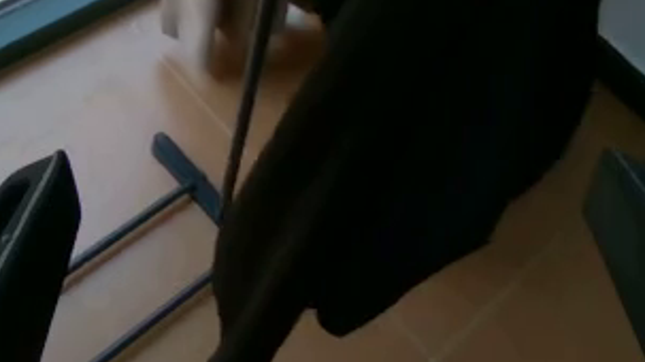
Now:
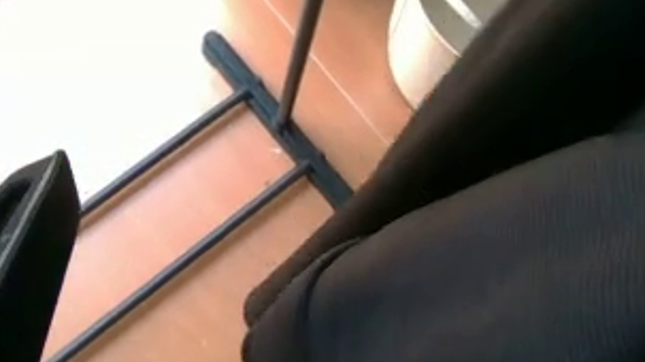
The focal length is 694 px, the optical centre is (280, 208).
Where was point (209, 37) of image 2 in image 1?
[158, 137]
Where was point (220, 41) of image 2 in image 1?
[167, 141]
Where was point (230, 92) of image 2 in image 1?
[176, 185]
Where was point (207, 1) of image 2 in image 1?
[157, 108]
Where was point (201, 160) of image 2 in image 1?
[149, 246]
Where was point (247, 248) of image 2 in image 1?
[192, 323]
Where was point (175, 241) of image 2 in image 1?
[125, 318]
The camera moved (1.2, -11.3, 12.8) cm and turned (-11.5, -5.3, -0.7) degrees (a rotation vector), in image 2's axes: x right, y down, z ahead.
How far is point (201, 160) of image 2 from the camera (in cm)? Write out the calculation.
In image 1: (149, 246)
Lens distortion: small
Without the rotation = (149, 246) rotated by (11.5, 5.3, 0.7) degrees = (214, 105)
Shift in y = 105 - 160 = -55 px
Pixels from centre = 105 - 208 = -103 px
Depth = (focal length * move down - pixels from centre * move ahead) / shift = (694 * (-11.3) - (-103) * 12.8) / (-55) = (-7842.2 - (-1318.4)) / (-55) = -6523.8 / (-55) = 118.6 cm
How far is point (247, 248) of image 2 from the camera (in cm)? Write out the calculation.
In image 1: (192, 323)
Lens distortion: small
Without the rotation = (192, 323) rotated by (11.5, 5.3, 0.7) degrees = (257, 182)
Shift in y = 182 - 248 = -66 px
Pixels from centre = 182 - 208 = -26 px
Depth = (focal length * move down - pixels from centre * move ahead) / shift = (694 * (-11.3) - (-26) * 12.8) / (-66) = (-7842.2 - (-332.8)) / (-66) = -7509.4 / (-66) = 113.8 cm
